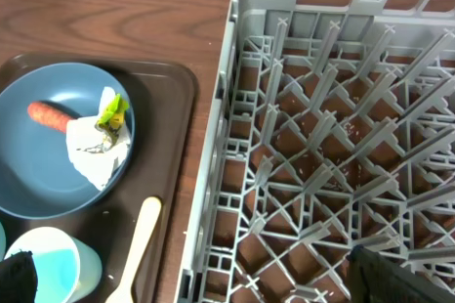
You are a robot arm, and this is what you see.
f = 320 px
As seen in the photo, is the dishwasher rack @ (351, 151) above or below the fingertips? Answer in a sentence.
In the photo, the dishwasher rack @ (351, 151) is above the fingertips.
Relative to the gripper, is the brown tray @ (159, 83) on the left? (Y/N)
Y
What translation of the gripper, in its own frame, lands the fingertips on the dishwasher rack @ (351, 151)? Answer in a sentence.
The hand-frame displacement from the fingertips to the dishwasher rack @ (351, 151) is 0.190 m to the right, 0.070 m down and 0.266 m forward.
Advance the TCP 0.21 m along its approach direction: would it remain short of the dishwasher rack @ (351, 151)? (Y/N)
Y
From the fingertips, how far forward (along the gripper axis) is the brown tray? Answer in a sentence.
The forward distance from the fingertips along the gripper's pointing direction to the brown tray is 0.370 m.
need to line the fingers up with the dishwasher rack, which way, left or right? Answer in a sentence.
The dishwasher rack is positioned to the gripper's right.
